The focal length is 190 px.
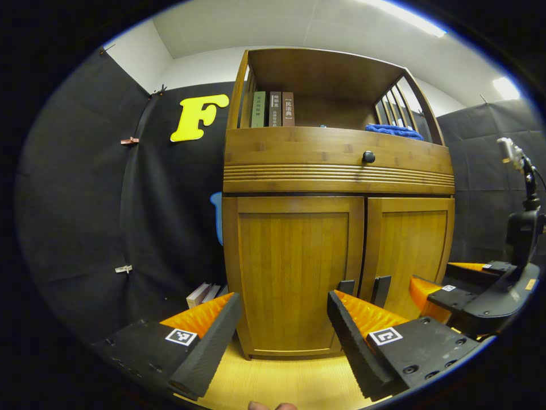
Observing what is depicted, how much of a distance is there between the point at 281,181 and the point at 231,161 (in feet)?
0.361

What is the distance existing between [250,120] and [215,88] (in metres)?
0.559

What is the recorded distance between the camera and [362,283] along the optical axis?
1.089ft

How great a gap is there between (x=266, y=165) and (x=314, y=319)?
413 millimetres

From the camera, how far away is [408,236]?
0.326m

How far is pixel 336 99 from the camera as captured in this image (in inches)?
28.19

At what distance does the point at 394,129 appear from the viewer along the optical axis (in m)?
0.403

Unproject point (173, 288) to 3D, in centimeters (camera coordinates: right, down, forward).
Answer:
(-54.5, 50.7, 78.0)

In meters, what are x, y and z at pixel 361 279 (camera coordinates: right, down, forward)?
(0.196, 0.190, 0.342)

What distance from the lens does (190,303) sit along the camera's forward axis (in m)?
0.485

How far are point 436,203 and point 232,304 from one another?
1.589ft

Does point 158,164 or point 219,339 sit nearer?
point 219,339

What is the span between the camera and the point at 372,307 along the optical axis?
0.317 feet

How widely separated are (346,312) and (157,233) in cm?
91.9

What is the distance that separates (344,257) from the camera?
0.342 metres

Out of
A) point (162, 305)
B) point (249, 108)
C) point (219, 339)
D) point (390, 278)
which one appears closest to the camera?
point (219, 339)

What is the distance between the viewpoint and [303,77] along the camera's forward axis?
55.8cm

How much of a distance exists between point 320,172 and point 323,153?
45mm

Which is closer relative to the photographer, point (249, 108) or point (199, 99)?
point (249, 108)

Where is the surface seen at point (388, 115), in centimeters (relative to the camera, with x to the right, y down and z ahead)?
(49.5, -44.9, 58.8)

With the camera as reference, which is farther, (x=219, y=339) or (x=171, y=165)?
(x=171, y=165)

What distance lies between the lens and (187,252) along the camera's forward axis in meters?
0.785

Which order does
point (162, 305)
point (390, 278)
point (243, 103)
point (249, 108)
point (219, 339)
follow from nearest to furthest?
1. point (219, 339)
2. point (390, 278)
3. point (243, 103)
4. point (249, 108)
5. point (162, 305)
